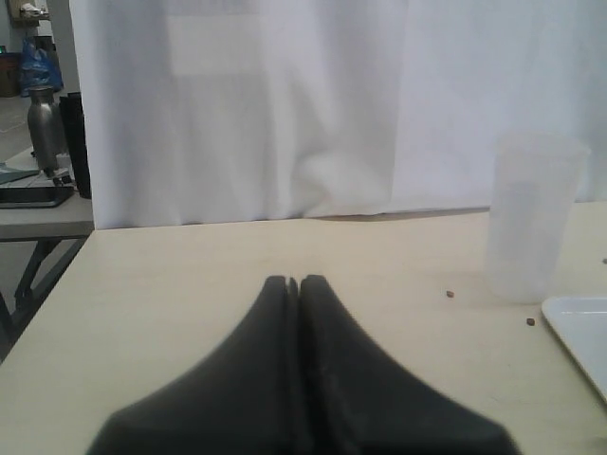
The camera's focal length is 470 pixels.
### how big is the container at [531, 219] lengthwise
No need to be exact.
18 centimeters

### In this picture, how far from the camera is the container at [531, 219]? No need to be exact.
47 centimeters

